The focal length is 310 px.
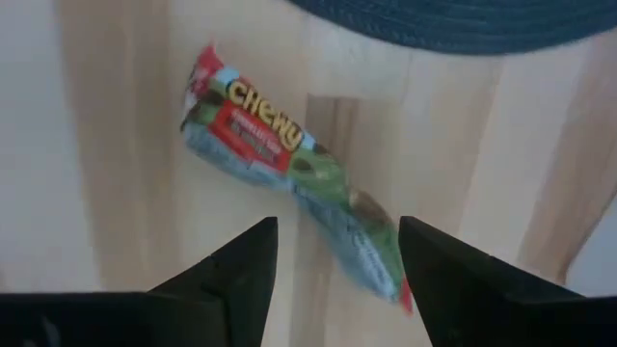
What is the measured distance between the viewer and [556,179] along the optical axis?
178 mm

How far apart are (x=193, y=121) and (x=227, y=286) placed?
72 millimetres

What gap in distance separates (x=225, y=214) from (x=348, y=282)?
0.081m

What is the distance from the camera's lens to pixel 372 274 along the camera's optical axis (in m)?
0.143

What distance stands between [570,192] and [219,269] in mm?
208

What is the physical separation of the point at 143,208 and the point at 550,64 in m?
0.209

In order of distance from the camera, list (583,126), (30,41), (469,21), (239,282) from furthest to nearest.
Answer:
(583,126)
(469,21)
(30,41)
(239,282)

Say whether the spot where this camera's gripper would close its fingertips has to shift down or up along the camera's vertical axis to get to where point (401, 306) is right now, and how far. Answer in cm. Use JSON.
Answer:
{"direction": "down", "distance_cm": 6.2}

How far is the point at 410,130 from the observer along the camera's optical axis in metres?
0.153

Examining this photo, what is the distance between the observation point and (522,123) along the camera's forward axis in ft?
0.530

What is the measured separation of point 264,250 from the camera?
8.5cm

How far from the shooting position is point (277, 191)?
0.153m

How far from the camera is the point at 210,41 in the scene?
12.6cm

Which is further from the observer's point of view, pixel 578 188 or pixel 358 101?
pixel 578 188

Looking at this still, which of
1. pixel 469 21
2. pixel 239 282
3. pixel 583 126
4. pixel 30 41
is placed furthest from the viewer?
pixel 583 126

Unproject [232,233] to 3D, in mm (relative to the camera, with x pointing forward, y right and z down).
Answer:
(157, -38, 29)

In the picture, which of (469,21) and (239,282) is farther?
(469,21)

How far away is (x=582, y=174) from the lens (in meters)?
0.180

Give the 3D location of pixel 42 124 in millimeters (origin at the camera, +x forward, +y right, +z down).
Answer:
(127, -109, -21)

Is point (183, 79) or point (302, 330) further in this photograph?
point (302, 330)

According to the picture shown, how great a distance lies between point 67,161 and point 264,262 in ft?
0.352

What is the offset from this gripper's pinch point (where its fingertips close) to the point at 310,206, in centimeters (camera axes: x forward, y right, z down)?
(3.2, -1.0, -0.5)

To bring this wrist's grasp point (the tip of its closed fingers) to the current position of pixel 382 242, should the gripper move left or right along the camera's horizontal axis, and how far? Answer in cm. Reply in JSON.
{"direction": "right", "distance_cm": 2.2}

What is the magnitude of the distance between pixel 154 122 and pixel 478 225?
17.8 cm

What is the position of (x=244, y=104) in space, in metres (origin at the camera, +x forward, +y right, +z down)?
(0.116, -0.024, -0.026)

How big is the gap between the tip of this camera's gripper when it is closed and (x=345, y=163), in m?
0.051

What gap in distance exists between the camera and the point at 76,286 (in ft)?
0.505
